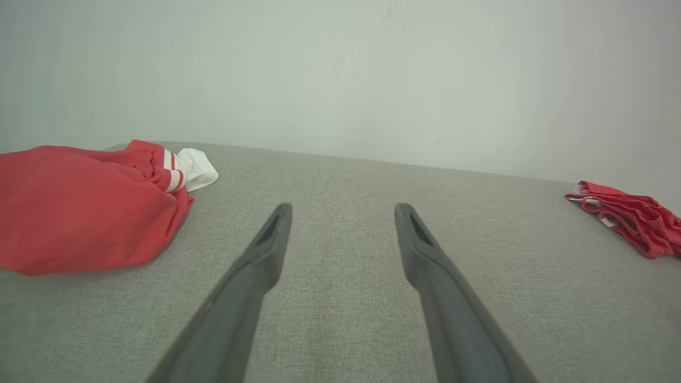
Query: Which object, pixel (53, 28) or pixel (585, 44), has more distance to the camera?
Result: Pixel (585, 44)
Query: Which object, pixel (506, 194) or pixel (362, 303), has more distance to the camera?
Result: Pixel (506, 194)
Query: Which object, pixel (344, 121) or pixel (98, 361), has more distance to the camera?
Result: Pixel (344, 121)
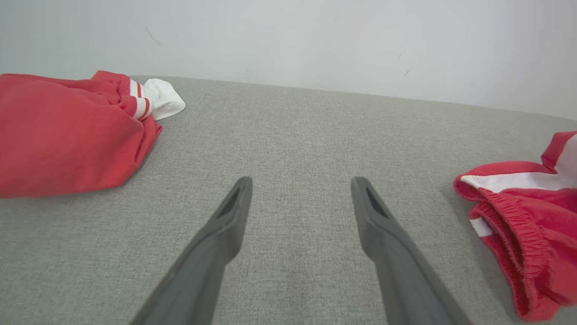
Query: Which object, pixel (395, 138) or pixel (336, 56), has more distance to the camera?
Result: Pixel (336, 56)
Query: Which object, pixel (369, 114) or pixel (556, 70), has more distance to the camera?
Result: Pixel (556, 70)
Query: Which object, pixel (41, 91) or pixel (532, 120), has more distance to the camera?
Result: Pixel (532, 120)
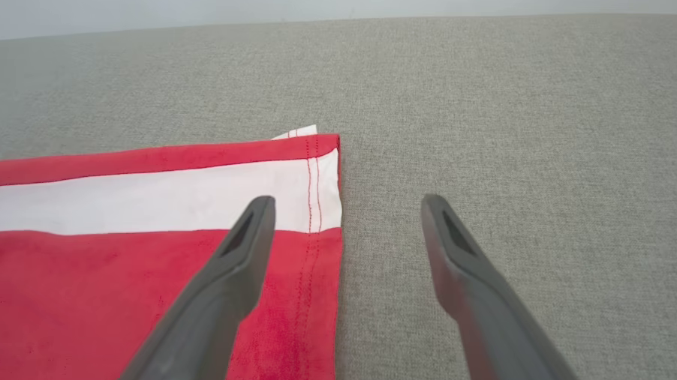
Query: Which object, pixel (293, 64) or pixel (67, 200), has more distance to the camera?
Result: Pixel (293, 64)
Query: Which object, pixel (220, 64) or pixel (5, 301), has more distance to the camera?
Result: Pixel (220, 64)
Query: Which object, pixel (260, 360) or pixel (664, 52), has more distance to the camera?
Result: Pixel (664, 52)
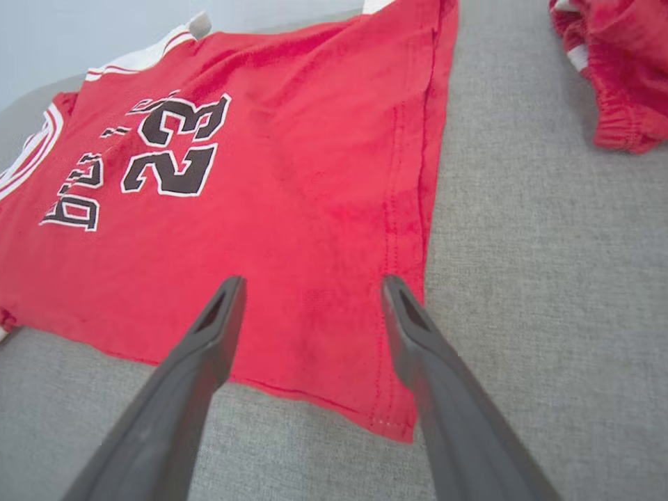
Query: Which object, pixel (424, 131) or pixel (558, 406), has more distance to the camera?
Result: Pixel (424, 131)
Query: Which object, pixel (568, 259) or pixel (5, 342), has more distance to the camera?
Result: Pixel (5, 342)
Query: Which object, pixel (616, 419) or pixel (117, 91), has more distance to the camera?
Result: Pixel (117, 91)
